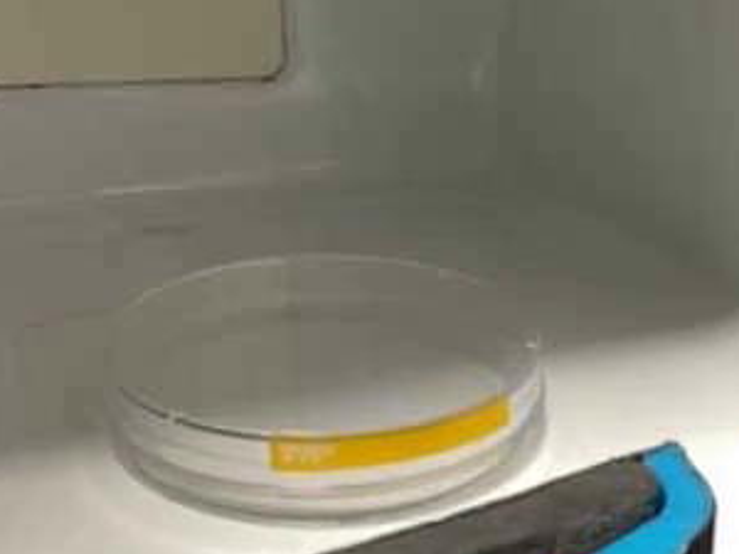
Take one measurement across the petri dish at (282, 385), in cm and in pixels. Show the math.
Real size ≈ 8.7 cm
Edge pixels: (109, 385), (540, 385)
Size in pixels = 540 − 109 = 431 px
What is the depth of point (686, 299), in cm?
33.0
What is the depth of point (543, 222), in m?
0.389
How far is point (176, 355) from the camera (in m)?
0.257
